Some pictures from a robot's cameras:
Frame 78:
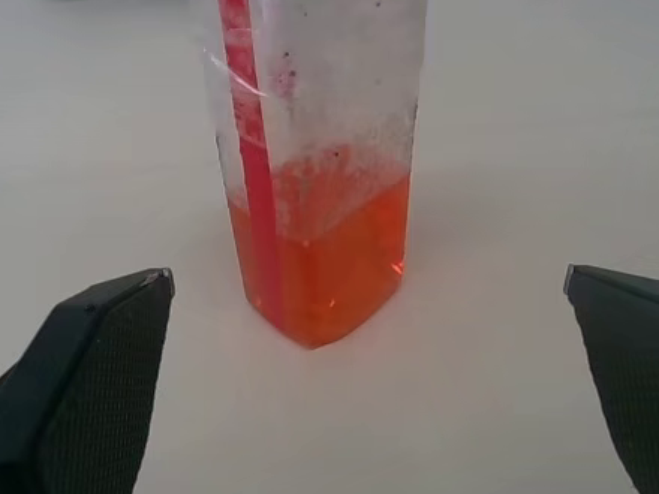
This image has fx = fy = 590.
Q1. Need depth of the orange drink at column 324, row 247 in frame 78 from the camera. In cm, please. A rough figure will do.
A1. about 18 centimetres

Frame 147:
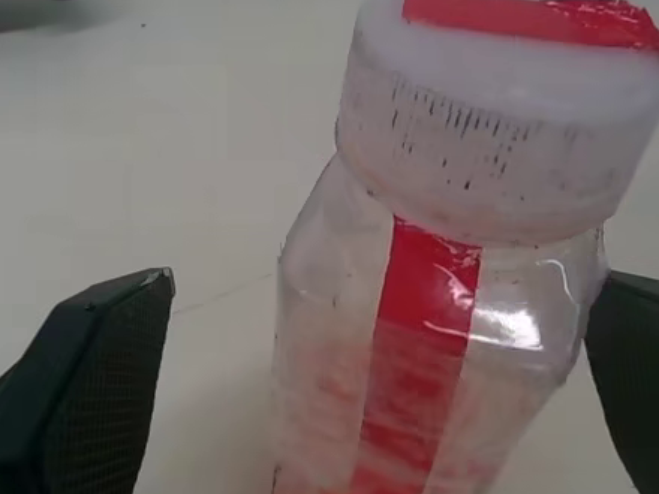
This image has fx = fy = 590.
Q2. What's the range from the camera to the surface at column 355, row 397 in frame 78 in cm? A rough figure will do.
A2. about 19 centimetres

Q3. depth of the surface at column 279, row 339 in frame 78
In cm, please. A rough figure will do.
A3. about 21 centimetres

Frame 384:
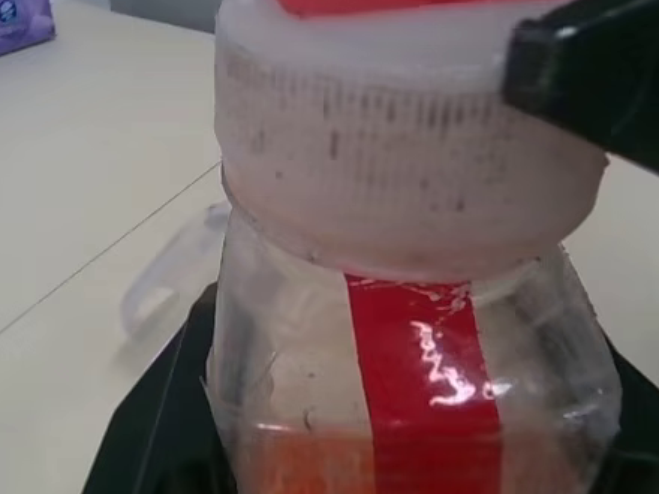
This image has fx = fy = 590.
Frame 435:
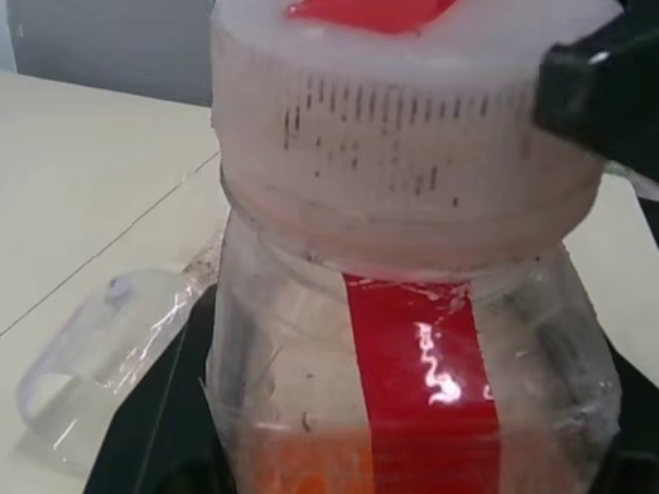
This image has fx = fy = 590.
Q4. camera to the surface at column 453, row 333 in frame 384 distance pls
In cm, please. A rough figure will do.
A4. about 6 centimetres

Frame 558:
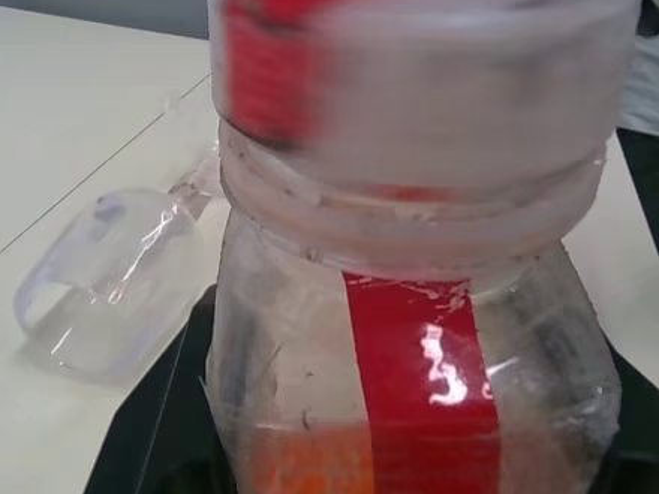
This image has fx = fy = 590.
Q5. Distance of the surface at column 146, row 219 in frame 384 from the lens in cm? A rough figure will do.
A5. about 37 centimetres

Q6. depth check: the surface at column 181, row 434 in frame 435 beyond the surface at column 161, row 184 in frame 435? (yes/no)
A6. no

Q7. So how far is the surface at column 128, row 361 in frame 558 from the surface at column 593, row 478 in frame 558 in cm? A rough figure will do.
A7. about 25 centimetres

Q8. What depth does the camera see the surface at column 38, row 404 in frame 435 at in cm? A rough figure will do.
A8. about 28 centimetres

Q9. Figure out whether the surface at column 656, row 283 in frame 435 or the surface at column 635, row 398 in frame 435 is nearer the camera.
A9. the surface at column 635, row 398 in frame 435

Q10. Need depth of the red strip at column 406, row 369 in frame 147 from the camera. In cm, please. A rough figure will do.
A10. about 8 centimetres

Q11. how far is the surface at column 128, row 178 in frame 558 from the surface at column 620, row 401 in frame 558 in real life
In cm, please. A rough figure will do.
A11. about 38 centimetres

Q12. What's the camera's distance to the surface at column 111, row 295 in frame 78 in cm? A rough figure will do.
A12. about 8 centimetres

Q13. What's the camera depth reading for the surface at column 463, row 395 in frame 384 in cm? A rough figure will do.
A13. about 6 centimetres

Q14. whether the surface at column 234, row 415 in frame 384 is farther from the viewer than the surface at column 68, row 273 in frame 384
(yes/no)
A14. no

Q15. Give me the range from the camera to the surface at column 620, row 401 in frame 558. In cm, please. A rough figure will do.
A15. about 6 centimetres

